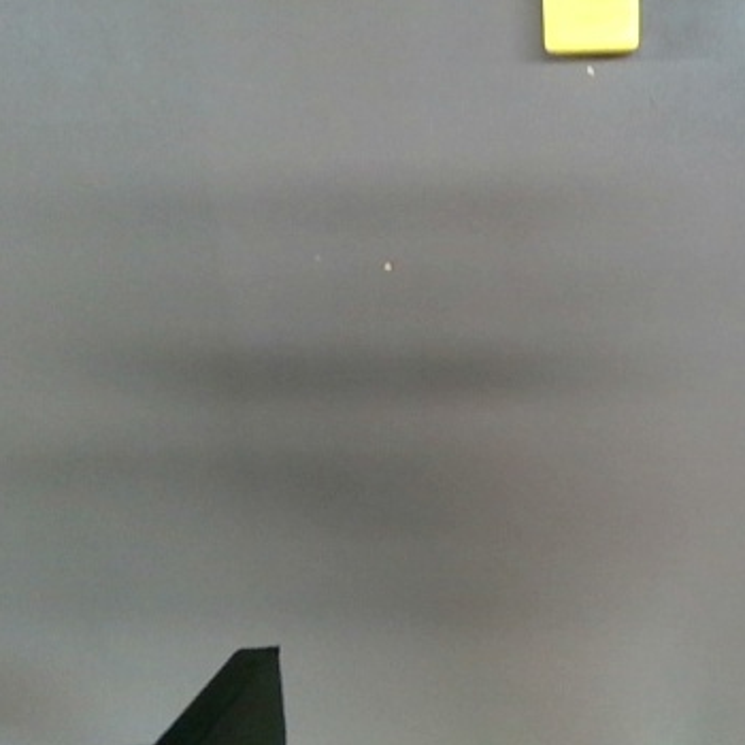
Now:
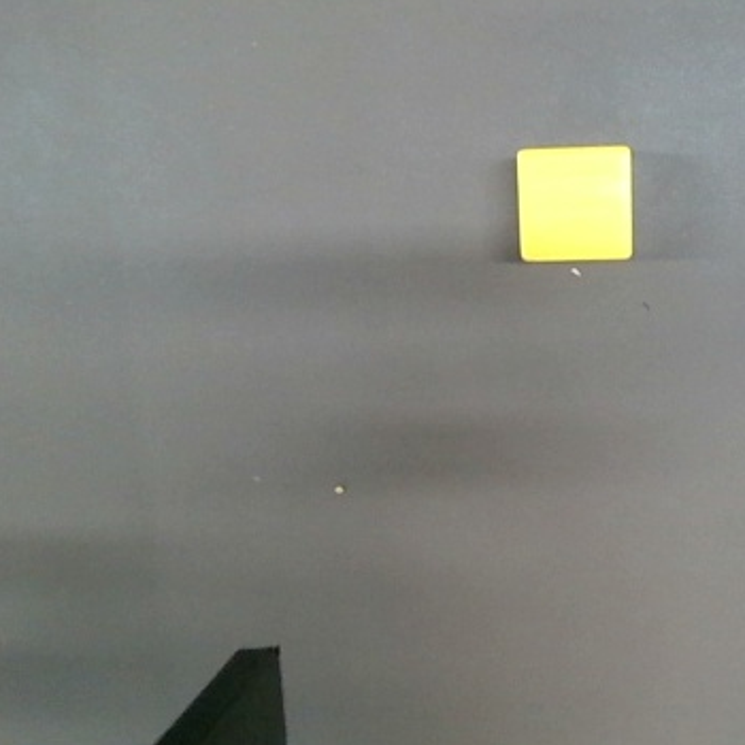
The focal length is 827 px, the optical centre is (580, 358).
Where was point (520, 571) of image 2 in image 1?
[542, 338]
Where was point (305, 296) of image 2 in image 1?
[356, 95]
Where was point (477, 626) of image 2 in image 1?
[506, 387]
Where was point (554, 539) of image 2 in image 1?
[571, 310]
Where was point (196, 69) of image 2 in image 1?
out of view
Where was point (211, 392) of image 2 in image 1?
[277, 182]
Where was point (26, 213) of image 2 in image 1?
[112, 21]
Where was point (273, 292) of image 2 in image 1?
[329, 91]
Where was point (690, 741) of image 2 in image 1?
[685, 486]
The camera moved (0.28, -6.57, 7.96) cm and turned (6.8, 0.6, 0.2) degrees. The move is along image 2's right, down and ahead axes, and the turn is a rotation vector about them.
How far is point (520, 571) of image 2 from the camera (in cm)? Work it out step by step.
Same point in image 1: (542, 338)
Lens distortion: small
With the camera's turn undone = (542, 338) rotated by (-6.8, -0.6, -0.2) degrees = (533, 437)
Parallax in y = 437 - 571 = -134 px
Pixels from centre = 437 - 358 = 79 px
Depth = (focal length * move down - pixels from centre * move ahead) / parallax = (827 * (-6.57) - 79 * 7.96) / (-134) = (-5433.39 - 628.84) / (-134) = -6062.23 / (-134) = 45.2 cm
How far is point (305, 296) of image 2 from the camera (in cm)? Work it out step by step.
Same point in image 1: (356, 95)
Lens distortion: small
With the camera's turn undone = (356, 95) rotated by (-6.8, -0.6, -0.2) degrees = (353, 200)
Parallax in y = 200 - 296 = -96 px
Pixels from centre = 200 - 358 = -158 px
Depth = (focal length * move down - pixels from centre * move ahead) / parallax = (827 * (-6.57) - (-158) * 7.96) / (-96) = (-5433.39 - (-1257.68)) / (-96) = -4175.71 / (-96) = 43.5 cm
